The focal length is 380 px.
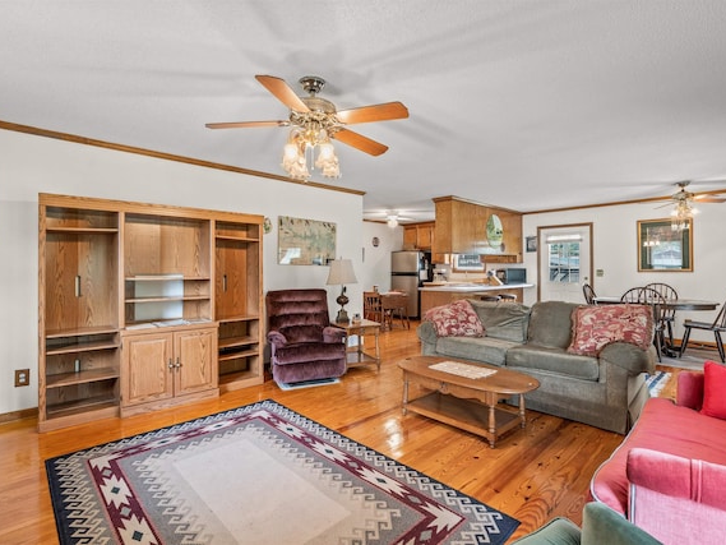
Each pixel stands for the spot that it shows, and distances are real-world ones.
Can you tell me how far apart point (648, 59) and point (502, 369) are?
7.37 feet

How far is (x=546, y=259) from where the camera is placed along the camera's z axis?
7504 mm

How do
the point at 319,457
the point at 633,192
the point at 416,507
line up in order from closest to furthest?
the point at 416,507 < the point at 319,457 < the point at 633,192

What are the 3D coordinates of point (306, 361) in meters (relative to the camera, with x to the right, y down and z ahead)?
(-0.58, 0.93, 3.92)

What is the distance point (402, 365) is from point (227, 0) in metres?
2.63

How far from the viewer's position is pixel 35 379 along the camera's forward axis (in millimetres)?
3208

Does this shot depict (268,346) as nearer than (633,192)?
Yes

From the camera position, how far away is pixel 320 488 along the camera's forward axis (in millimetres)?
2124

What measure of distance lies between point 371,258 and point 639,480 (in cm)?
762

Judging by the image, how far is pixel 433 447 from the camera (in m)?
2.59

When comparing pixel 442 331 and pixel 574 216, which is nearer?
pixel 442 331

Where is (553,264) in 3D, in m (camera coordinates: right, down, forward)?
(3.83, -0.15, 7.43)

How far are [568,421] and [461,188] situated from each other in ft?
11.1

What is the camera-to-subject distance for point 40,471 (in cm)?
236

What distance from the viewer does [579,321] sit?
11.0 ft

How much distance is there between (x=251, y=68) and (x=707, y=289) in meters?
7.03

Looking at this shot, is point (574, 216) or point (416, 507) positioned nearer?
point (416, 507)

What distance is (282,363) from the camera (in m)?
3.82

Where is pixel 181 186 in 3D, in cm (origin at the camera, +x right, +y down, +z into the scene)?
(-189, -89, 399)

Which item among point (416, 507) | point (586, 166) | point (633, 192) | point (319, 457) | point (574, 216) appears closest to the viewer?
point (416, 507)

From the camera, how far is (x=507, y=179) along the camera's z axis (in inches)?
189

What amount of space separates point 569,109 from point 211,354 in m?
3.67

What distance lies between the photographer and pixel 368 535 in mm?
1753
